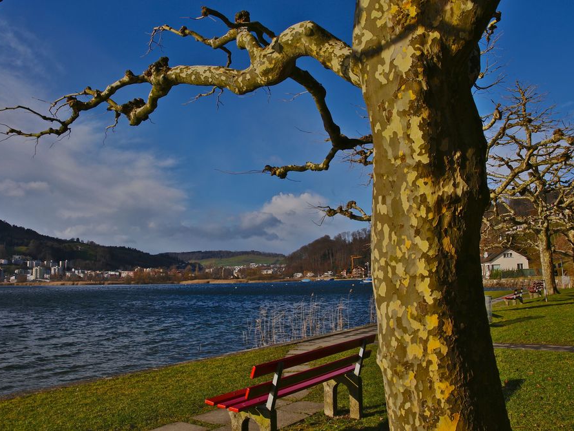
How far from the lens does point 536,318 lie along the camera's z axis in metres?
16.4

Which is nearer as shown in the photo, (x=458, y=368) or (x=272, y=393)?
(x=458, y=368)

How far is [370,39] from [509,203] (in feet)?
75.6

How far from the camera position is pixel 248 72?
3924mm

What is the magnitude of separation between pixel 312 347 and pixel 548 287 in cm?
1856

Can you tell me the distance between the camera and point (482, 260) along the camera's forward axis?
243ft

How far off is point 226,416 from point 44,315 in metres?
38.9

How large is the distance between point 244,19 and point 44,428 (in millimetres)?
6769

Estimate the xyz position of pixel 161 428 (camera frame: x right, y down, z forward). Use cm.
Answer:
(-184, 312, 642)

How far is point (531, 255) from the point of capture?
172 ft

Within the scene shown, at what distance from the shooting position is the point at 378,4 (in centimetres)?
269

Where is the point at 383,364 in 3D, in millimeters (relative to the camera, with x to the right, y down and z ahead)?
(553, 860, 2565)

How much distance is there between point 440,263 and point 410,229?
24 cm

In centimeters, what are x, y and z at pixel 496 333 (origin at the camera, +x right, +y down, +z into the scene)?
(653, 366, 1395)

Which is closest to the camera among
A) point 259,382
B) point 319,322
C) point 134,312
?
point 259,382

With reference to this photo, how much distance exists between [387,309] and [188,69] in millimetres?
3231

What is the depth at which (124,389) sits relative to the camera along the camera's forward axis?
935 cm

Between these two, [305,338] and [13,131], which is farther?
[305,338]

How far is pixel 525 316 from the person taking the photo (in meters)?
17.4

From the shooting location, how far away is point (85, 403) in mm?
8320

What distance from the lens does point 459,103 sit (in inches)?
101

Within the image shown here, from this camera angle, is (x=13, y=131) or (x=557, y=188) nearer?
(x=13, y=131)

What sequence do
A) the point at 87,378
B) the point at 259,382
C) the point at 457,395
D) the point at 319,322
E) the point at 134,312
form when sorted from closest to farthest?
the point at 457,395, the point at 259,382, the point at 87,378, the point at 319,322, the point at 134,312
